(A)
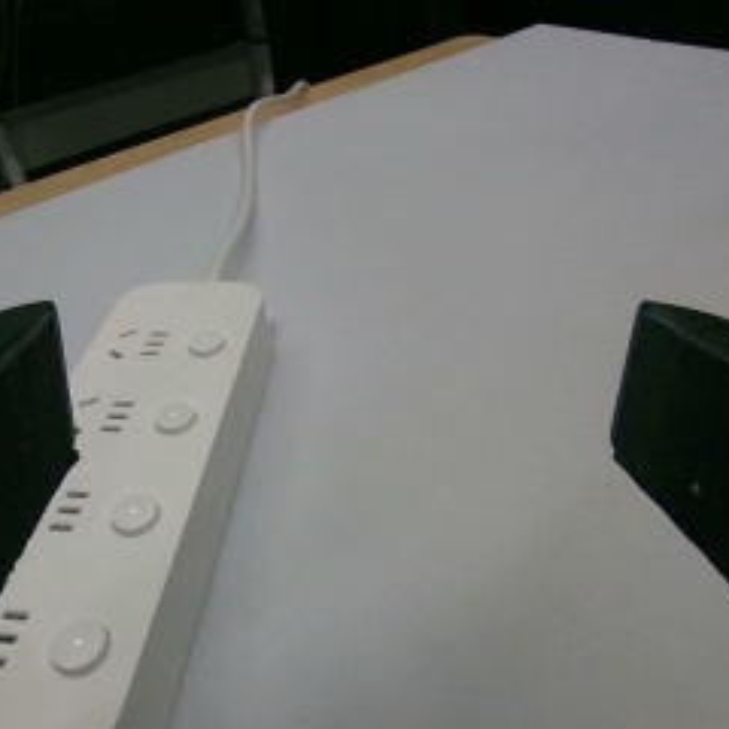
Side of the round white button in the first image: left.
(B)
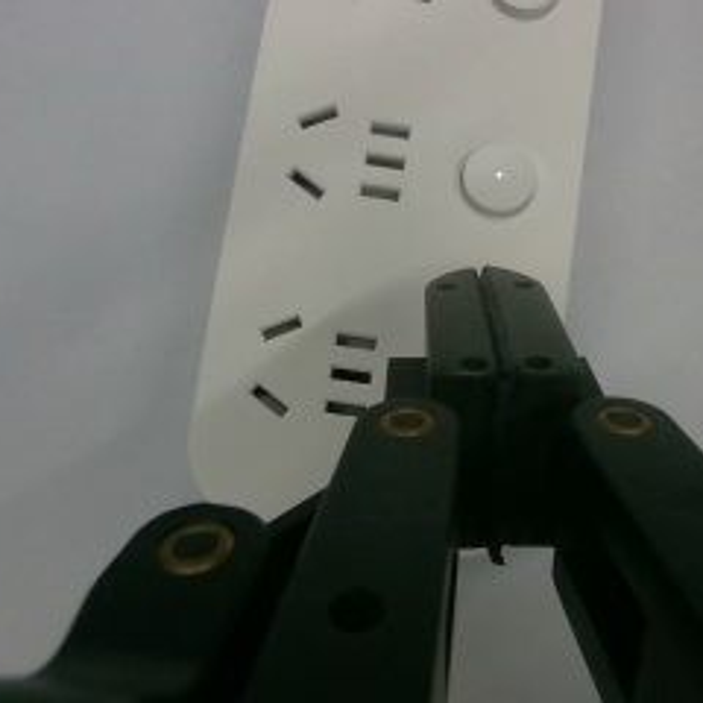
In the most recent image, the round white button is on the right.
